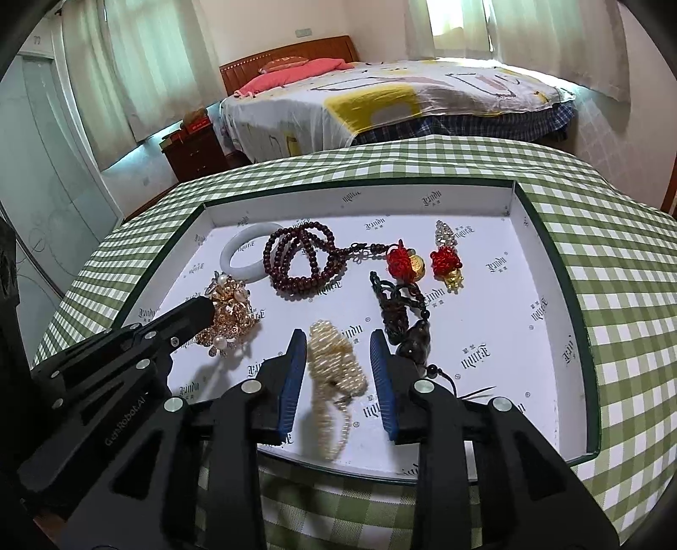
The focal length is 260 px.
- Depth estimate for point <164, 337>, please.
- 10.6cm
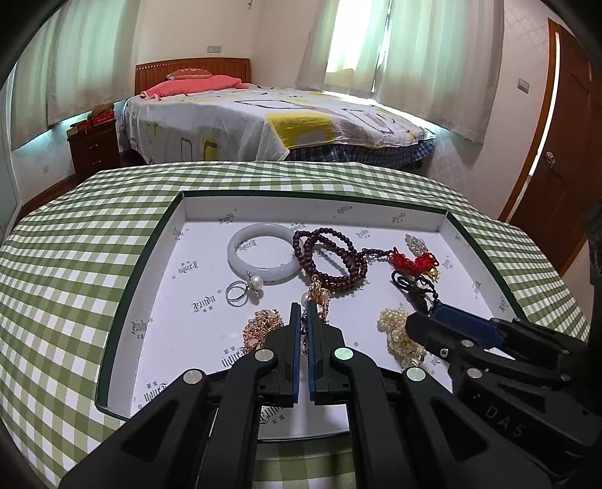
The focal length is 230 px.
- Depth estimate for point <348, 304>, please.
- 17.8cm
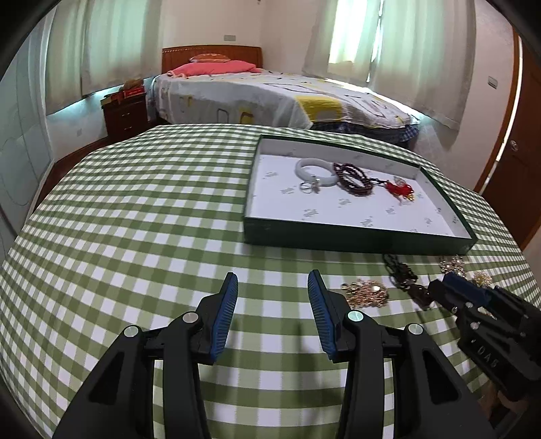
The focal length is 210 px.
- Depth estimate for point <187, 210>, please.
- 22.6cm
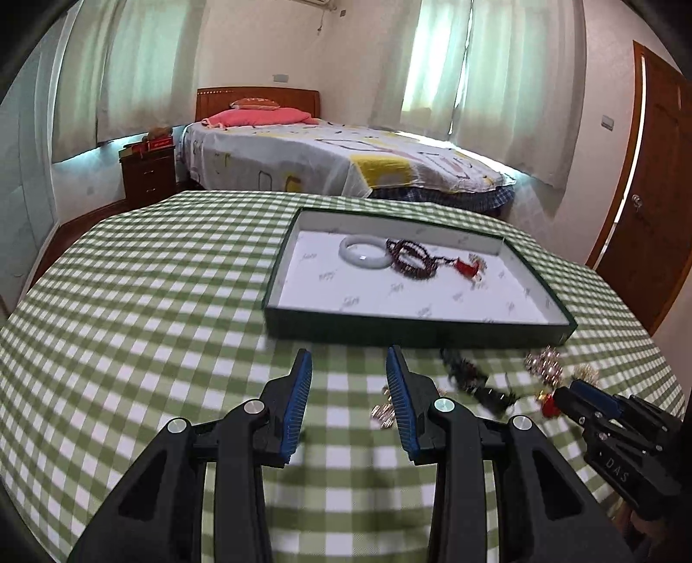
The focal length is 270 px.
- Depth estimate for point <353, 104>, please.
- 214.1cm
